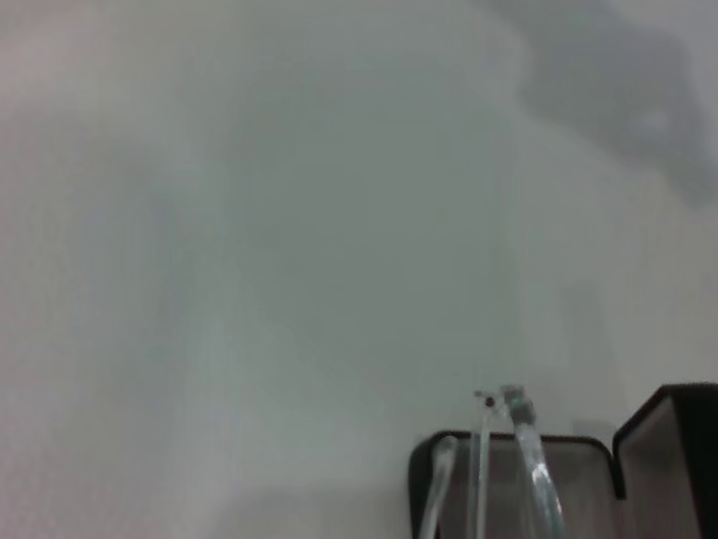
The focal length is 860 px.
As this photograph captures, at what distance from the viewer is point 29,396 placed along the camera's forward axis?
0.227 meters

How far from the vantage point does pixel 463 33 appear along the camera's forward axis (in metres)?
0.343

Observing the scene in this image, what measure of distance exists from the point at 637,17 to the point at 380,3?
0.419 feet

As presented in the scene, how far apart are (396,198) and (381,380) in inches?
2.63

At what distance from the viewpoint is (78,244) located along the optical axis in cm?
25.0

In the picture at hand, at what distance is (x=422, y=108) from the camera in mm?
319

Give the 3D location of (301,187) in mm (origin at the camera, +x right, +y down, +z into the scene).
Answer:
(-19, -27, 288)

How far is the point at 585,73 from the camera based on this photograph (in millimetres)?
360

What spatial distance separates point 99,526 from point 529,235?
6.85 inches

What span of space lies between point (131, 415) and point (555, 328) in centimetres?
14.5

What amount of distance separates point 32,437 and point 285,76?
0.494ft

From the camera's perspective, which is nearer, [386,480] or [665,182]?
[386,480]

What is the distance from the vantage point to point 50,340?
0.770 feet

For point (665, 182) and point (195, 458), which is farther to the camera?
point (665, 182)

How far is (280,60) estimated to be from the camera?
308 millimetres

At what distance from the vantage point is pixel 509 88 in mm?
338

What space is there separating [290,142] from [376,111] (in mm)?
37

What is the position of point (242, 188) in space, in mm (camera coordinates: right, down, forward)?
(-37, -26, 279)

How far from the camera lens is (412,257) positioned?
0.289 meters

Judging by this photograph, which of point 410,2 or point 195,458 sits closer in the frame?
point 195,458

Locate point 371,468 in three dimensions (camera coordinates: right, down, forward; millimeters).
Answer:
(4, 59, 254)
